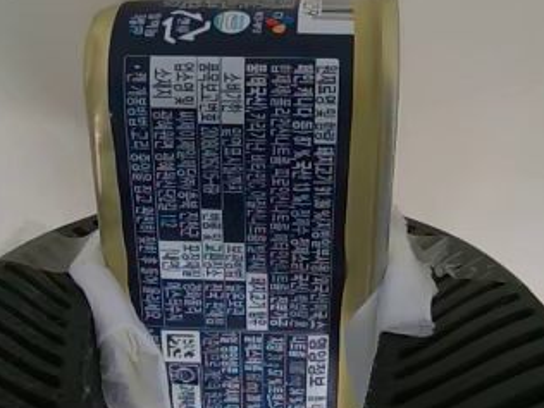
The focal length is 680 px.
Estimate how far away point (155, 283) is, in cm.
10.6
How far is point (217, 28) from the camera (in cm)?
9.7
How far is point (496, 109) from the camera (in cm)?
19.1
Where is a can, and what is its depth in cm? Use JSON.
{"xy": [243, 112], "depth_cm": 10.2}
